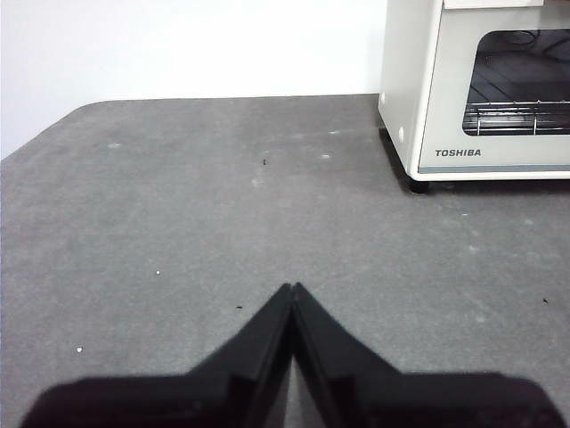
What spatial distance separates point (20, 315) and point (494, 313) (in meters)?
0.334

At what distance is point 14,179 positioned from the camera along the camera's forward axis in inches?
18.58

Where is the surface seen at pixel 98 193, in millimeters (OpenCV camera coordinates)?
(-207, -22, 436)

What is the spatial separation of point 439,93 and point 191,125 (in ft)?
1.255

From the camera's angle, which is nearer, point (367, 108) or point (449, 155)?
point (449, 155)

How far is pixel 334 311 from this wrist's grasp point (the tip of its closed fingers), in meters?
0.160

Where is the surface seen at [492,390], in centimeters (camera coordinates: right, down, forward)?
(2.6, 2.3, 5.4)

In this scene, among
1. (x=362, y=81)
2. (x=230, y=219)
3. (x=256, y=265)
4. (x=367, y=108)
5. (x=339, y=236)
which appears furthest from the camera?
(x=362, y=81)

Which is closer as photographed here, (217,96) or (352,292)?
(352,292)

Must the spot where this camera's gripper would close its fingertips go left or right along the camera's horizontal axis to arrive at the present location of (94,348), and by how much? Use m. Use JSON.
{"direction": "left", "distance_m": 0.128}

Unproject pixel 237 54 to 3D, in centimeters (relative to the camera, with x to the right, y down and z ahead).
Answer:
(-9.1, -26.8, 68.0)

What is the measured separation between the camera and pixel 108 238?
0.366 meters

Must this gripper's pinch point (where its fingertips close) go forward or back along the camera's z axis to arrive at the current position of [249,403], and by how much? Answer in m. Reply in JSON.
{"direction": "back", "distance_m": 0.065}

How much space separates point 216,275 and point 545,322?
23.5 centimetres

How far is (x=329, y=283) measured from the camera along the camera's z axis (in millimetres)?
308

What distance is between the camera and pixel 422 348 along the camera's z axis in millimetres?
257

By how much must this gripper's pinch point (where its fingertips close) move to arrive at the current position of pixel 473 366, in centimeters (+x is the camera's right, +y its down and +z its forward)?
(10.9, 6.5, 11.1)

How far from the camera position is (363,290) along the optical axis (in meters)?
0.301

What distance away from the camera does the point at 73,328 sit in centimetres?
27.8

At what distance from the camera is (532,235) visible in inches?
13.88

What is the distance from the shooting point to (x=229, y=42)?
2.198 ft

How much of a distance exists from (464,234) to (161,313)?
0.849 feet

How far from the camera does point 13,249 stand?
14.05 inches

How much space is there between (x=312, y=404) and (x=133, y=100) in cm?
73.4

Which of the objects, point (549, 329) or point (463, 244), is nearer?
point (549, 329)

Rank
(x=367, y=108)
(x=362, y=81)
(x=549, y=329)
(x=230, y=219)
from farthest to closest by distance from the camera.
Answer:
(x=362, y=81), (x=367, y=108), (x=230, y=219), (x=549, y=329)

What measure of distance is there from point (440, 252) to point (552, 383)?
0.126m
